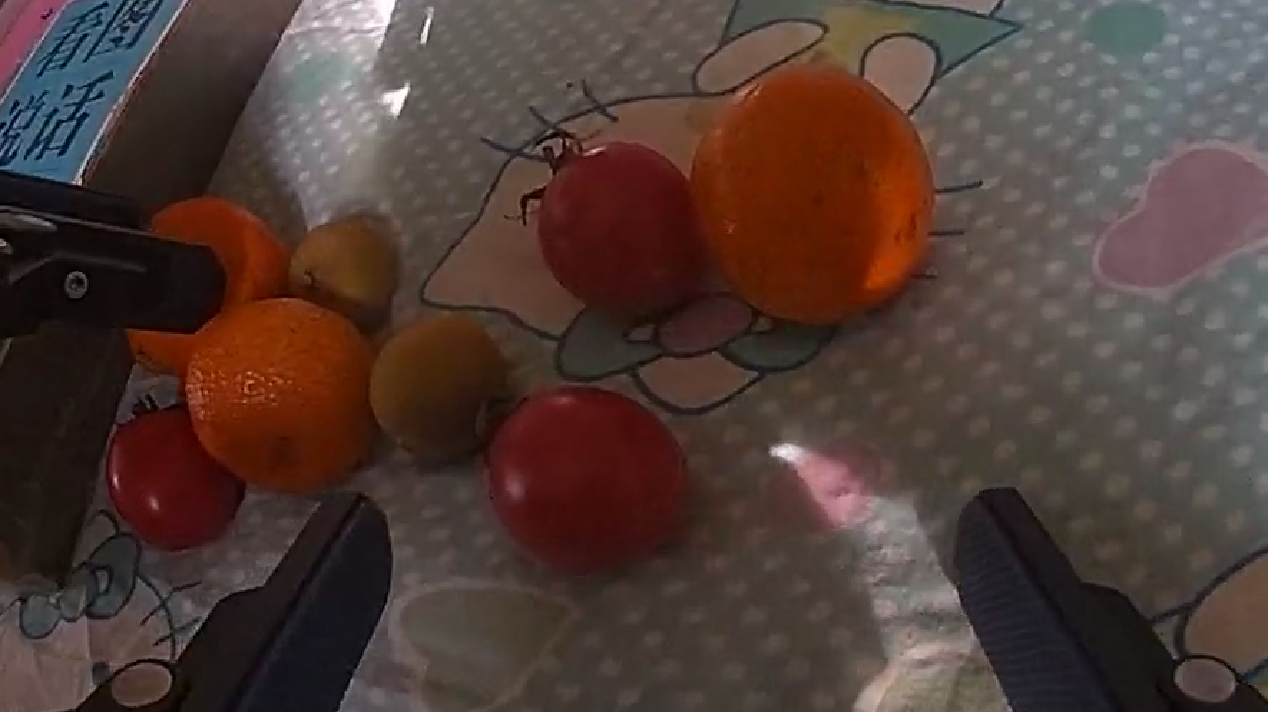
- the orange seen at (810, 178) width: 39 millimetres
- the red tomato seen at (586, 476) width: 30 millimetres
